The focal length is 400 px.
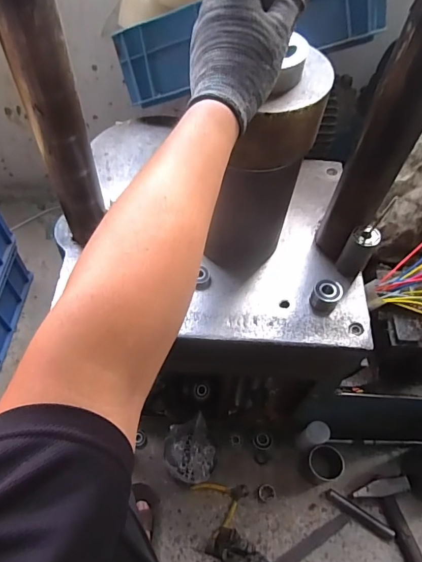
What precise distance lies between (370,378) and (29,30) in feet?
2.253

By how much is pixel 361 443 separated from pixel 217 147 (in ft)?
2.608

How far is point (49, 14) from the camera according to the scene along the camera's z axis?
0.400 m

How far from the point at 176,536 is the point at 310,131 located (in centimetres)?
77.7

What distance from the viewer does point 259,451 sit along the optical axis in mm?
864

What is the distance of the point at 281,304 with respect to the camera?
1.937 ft

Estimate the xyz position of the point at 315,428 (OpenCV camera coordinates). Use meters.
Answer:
(0.211, 0.310, 0.802)

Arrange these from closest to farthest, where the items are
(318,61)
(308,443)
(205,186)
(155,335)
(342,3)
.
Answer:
(155,335)
(205,186)
(318,61)
(342,3)
(308,443)

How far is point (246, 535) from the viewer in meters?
0.770

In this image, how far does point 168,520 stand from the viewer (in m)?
0.781

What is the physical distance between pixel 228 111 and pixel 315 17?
0.422 metres

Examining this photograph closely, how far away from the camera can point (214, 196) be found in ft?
1.121

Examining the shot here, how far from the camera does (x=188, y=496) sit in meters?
0.808

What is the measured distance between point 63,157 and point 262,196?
258mm

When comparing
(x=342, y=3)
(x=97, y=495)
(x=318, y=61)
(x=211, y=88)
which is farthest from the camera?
(x=342, y=3)

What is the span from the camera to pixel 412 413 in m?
0.875

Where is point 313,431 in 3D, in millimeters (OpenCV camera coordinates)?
(208, 318, 806)

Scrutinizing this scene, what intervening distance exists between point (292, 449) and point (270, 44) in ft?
2.562

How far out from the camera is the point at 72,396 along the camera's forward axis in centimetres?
20.9

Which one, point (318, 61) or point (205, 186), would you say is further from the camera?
point (318, 61)

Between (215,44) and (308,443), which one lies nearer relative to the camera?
(215,44)

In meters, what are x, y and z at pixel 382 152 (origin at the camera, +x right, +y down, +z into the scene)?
(0.198, -0.144, 0.508)

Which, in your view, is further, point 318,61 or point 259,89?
point 318,61
